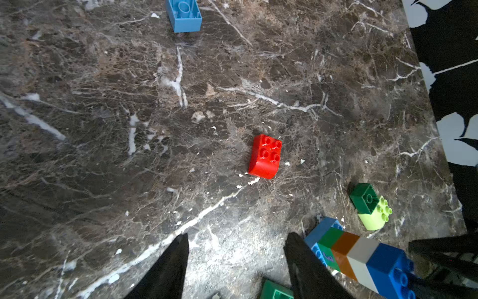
Input: Between the blue top brick at pixel [388, 261] and the image centre, which has the smaller pixel x-coordinate, the object or the centre?
Output: the centre
Input: In standard image pixel coordinates, would the check x(the red brick at pixel [265, 156]) < x(the blue top brick at pixel [388, 261]) pass?
Output: yes
